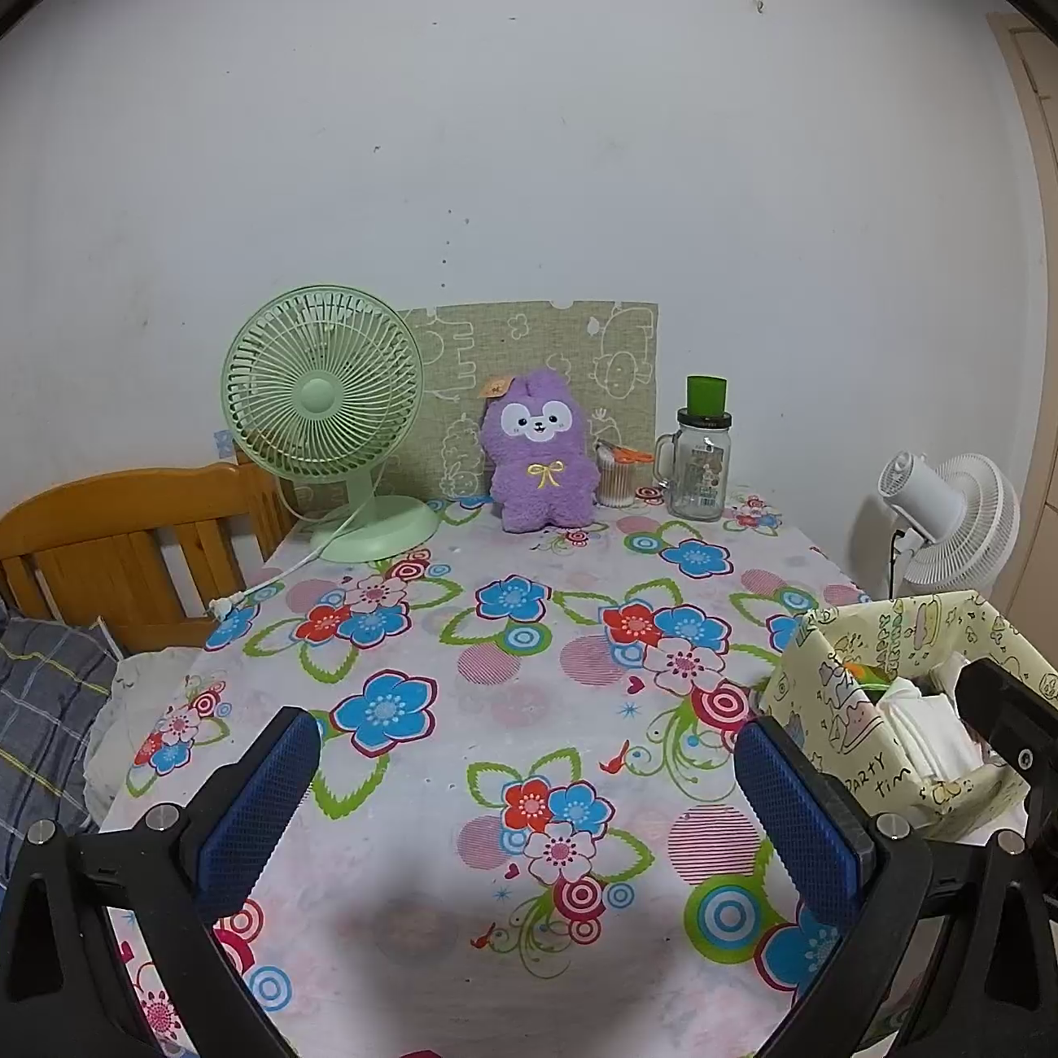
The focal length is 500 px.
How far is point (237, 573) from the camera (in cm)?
76.7
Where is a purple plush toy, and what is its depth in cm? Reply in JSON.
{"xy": [539, 452], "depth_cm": 61.2}
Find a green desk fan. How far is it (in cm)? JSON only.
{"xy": [324, 391], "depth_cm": 44.4}
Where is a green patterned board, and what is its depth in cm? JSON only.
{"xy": [544, 343], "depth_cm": 65.8}
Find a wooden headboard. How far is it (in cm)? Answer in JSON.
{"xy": [104, 546], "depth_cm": 68.9}
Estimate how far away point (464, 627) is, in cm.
46.3
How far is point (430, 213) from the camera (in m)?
0.550
